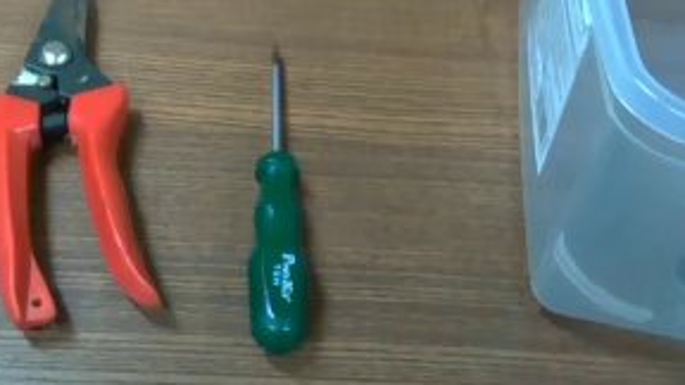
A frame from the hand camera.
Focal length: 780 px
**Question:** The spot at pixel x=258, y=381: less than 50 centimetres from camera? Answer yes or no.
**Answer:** Yes

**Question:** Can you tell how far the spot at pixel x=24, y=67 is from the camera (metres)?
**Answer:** Maybe 0.285 metres.

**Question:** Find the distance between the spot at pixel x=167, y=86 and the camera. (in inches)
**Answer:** I'd say 11.8 inches.

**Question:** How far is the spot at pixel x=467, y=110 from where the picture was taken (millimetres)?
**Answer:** It's roughly 312 millimetres from the lens.

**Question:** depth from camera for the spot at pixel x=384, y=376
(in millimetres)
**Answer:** Depth: 235 millimetres.

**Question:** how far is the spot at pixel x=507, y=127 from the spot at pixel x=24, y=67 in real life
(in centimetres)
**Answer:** Around 18.8 centimetres.

